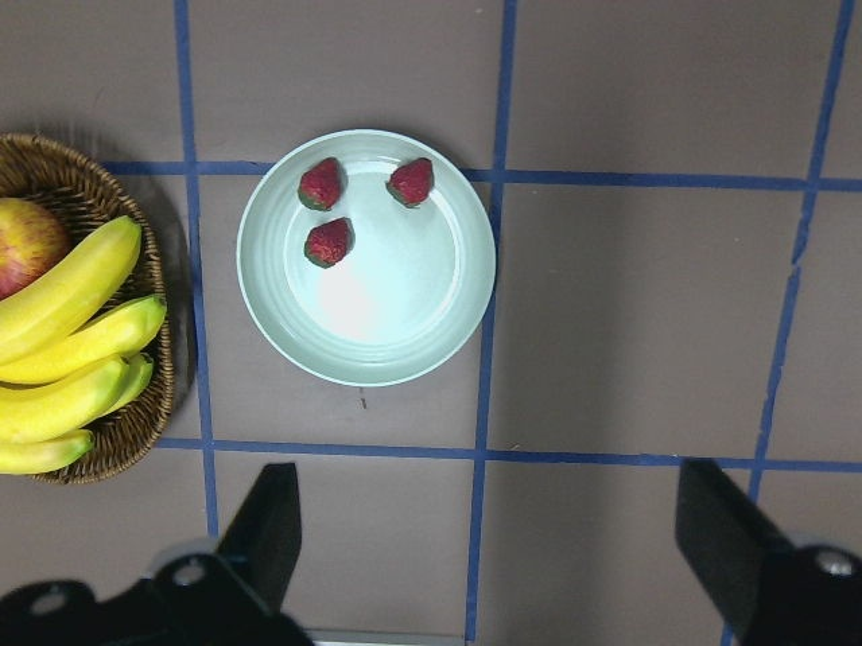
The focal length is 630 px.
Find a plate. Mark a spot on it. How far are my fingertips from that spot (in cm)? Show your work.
Where the fingertips would meet: at (487, 473), depth ≈ 15.9 cm
Plate: at (392, 310), depth ≈ 50.0 cm
Forward = object depth - fingertip depth = 50.0 - 15.9 = 34.1 cm
Right of the fingertips ≈ -5.1 cm
Down from the fingertips ≈ -4.7 cm
Straight-line distance = √(forward² + right² + down²) = √(34.1² + (-5.1)² + (-4.7)²) = 34.8 cm
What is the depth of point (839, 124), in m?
0.463
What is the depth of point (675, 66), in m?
0.455
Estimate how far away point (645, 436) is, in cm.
53.0
